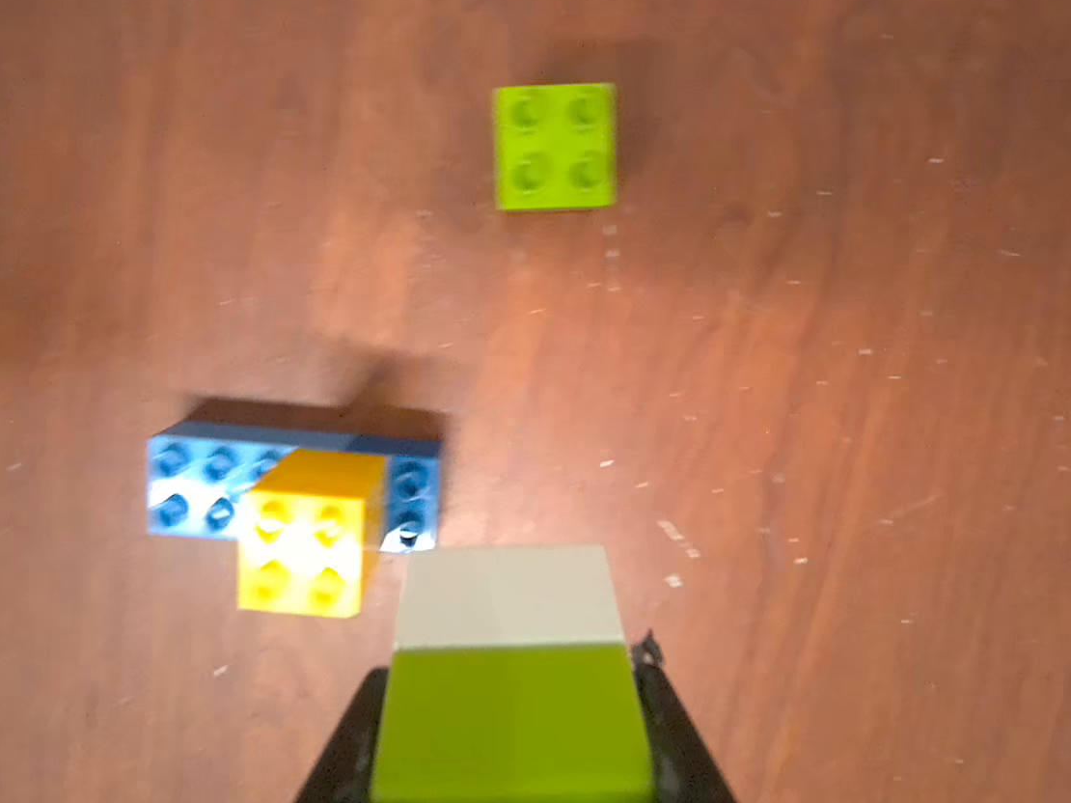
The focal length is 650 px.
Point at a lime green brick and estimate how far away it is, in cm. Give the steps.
Location: (557, 124)
Opposite edges: (495, 148), (614, 145)
Apparent span = √((614 − 495)² + (148 − 145)²) = 119 px
True span ≈ 3.3 cm
Depth = focal length × true span / apparent span = 650 × 3.3 / 119 = 18.0 cm
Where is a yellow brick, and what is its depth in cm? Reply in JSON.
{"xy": [313, 531], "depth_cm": 17.5}
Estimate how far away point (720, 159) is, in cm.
21.8
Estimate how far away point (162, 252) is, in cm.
22.3
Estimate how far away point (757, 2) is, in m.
0.21
